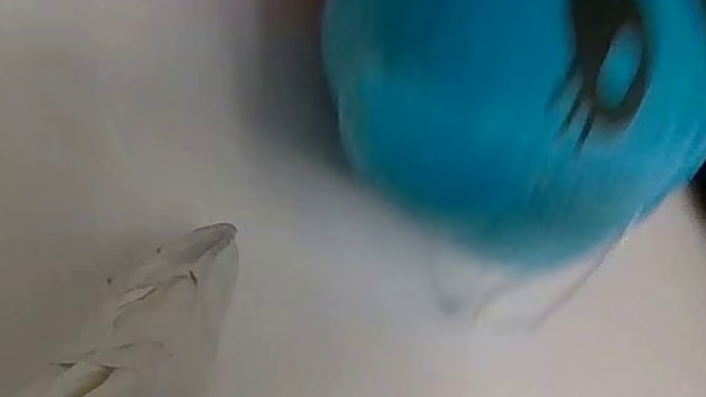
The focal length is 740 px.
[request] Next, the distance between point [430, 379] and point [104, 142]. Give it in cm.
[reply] ~9.0 cm
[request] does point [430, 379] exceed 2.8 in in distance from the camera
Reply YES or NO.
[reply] YES
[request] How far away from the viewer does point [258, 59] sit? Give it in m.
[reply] About 0.186 m.
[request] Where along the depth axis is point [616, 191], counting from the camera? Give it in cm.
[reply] About 16.0 cm from the camera.
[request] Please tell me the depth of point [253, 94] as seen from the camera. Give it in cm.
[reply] Somewhere near 18.1 cm.
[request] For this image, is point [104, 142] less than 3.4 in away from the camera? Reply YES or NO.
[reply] NO
